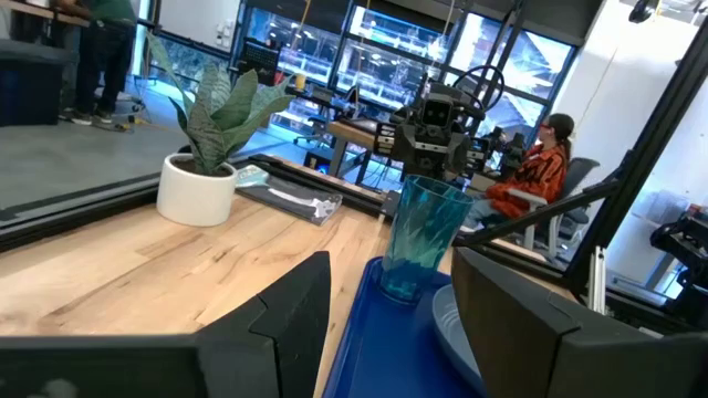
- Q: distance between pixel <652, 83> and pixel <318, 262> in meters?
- 5.08 m
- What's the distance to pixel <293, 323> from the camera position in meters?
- 0.07 m
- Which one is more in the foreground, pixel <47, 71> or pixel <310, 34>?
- pixel <47, 71>
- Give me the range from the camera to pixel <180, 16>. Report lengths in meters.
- 4.44 m
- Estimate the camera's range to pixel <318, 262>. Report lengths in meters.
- 0.09 m
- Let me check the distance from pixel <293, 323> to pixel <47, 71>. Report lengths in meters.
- 3.85 m
